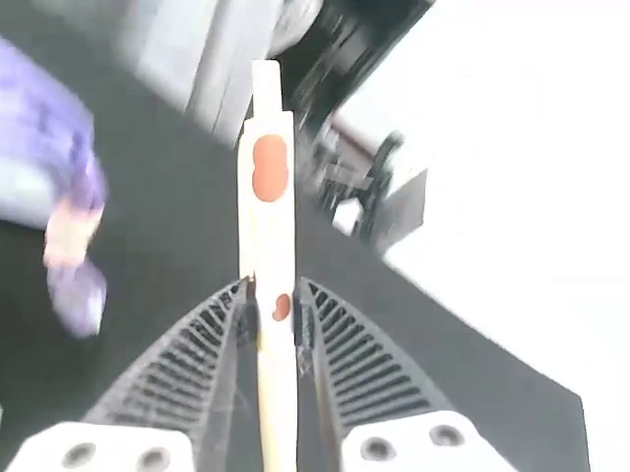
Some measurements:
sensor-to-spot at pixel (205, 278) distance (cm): 34.3
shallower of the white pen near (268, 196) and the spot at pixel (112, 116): white pen near (268, 196)
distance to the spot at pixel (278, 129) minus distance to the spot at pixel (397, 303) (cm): -32.5
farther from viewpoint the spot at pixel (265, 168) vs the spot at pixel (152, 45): spot at pixel (152, 45)
